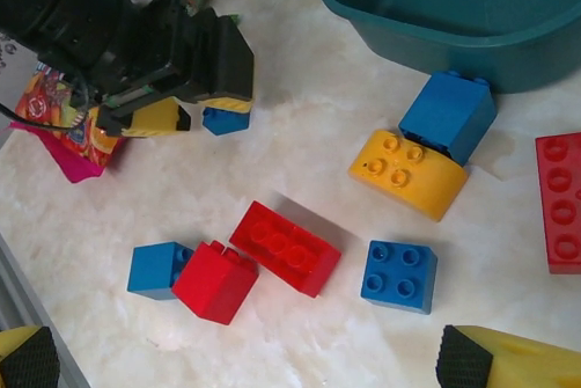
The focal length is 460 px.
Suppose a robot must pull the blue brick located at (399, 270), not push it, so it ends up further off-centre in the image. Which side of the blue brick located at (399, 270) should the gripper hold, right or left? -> right
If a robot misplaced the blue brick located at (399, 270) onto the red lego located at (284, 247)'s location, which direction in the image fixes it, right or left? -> right
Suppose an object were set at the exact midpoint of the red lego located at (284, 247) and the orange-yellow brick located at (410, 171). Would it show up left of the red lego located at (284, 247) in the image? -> no
